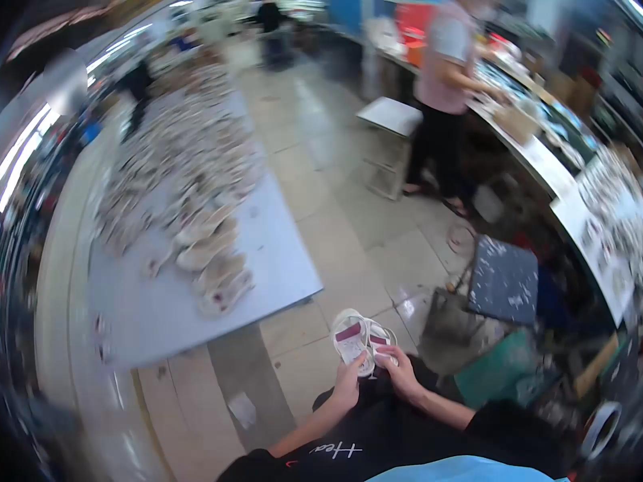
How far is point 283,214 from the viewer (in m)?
0.842

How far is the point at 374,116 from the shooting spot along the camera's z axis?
1.188 metres

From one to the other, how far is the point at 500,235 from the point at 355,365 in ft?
5.179

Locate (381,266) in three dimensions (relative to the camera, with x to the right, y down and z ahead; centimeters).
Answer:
(35.0, 15.0, 142.6)

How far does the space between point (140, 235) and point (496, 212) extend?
2146mm

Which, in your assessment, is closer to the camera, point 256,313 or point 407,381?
point 407,381

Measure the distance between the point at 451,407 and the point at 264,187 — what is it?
2.898 feet

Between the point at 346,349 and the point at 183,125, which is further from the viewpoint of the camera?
the point at 183,125

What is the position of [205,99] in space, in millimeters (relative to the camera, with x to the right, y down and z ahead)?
(-828, -965, 1369)

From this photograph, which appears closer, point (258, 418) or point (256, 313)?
point (256, 313)

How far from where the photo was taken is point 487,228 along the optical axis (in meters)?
1.469

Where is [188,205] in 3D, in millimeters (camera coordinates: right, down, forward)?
(-530, -136, 875)

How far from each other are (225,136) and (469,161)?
60.34 inches

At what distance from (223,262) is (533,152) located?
141.5cm

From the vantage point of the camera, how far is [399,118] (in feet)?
3.809

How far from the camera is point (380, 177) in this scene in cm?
166.1

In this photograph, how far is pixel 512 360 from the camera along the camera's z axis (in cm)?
93.4

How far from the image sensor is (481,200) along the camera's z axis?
1.468 m

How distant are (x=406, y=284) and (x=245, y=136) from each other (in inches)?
46.79

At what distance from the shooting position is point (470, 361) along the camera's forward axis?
1.029 metres

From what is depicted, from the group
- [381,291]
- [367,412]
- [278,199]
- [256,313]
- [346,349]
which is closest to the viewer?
[367,412]

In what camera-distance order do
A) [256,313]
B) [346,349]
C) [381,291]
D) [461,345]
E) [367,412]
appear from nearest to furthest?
1. [367,412]
2. [346,349]
3. [256,313]
4. [461,345]
5. [381,291]

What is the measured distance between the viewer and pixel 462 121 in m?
1.312
